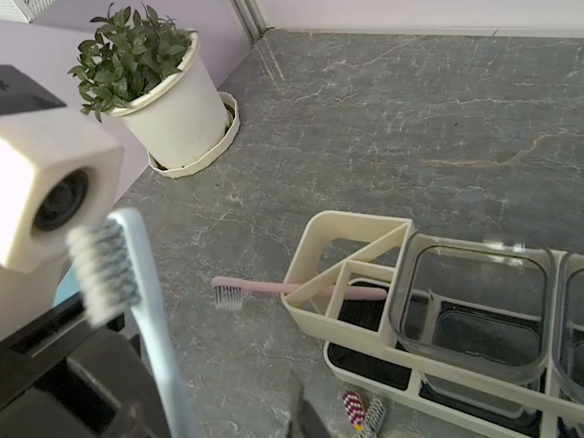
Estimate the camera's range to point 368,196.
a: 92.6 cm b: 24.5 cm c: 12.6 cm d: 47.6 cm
d
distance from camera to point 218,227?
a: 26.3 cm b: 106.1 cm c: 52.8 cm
c
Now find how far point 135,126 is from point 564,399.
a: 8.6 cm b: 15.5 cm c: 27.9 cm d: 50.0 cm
d
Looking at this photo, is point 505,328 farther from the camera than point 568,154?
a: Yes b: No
b
